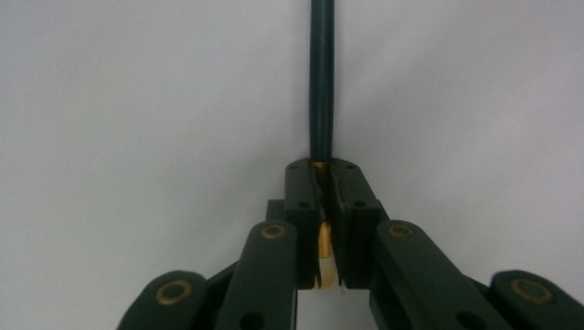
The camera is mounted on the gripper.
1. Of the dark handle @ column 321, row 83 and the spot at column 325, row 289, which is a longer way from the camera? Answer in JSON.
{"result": "spot at column 325, row 289"}
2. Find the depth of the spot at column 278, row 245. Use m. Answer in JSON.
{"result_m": 0.064}
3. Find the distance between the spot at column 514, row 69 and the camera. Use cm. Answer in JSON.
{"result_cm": 10.4}
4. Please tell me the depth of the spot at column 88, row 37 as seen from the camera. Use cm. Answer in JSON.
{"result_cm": 9.5}
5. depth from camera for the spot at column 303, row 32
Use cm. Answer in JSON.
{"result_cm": 9.8}
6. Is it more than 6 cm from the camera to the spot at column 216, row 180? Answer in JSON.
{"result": true}
